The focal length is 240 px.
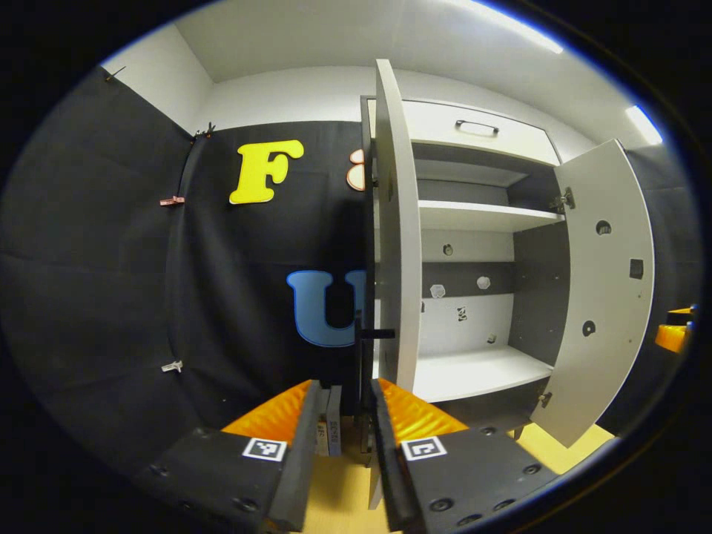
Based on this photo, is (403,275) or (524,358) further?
(524,358)

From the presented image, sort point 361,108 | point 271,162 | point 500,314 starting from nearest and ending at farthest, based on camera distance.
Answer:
point 361,108
point 500,314
point 271,162

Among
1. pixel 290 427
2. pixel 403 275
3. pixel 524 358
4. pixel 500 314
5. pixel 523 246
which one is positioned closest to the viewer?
pixel 290 427

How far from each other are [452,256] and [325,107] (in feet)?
3.099

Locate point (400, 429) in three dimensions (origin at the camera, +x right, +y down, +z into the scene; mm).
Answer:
(20, 76, 75)

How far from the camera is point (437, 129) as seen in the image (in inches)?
16.53

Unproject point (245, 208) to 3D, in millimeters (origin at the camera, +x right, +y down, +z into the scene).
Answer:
(-411, -250, 794)

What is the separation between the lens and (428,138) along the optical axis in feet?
1.374

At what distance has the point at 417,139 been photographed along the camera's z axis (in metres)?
0.419

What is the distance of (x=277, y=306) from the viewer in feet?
2.637

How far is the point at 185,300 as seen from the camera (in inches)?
28.61

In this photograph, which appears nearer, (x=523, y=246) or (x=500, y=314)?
(x=523, y=246)

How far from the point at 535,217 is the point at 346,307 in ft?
2.208

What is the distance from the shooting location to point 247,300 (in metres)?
0.790

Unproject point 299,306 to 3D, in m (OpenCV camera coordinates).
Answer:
(-0.200, 0.160, 0.811)

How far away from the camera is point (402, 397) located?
107 mm

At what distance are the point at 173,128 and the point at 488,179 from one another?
1.216 metres

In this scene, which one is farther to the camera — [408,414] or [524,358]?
[524,358]

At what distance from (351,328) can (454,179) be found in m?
0.676

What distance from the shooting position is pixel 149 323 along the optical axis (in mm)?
559

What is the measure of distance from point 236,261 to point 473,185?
89.8 cm

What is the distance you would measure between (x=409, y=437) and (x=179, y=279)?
938 millimetres

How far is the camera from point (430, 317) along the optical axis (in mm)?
720
